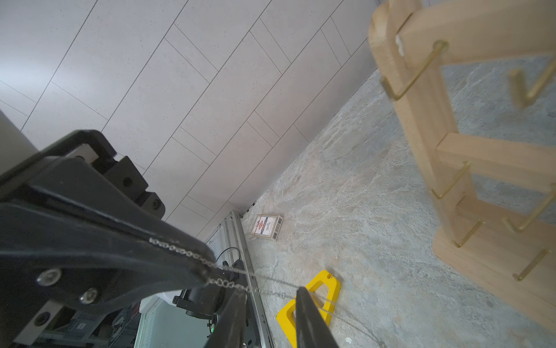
The left-right offset of the brass hook at (441,45) with respect to the end effector is 8cm to the right.
Depth-wise, along the approach, the brass hook at (441,45) lies in front of the fingers by 5cm.
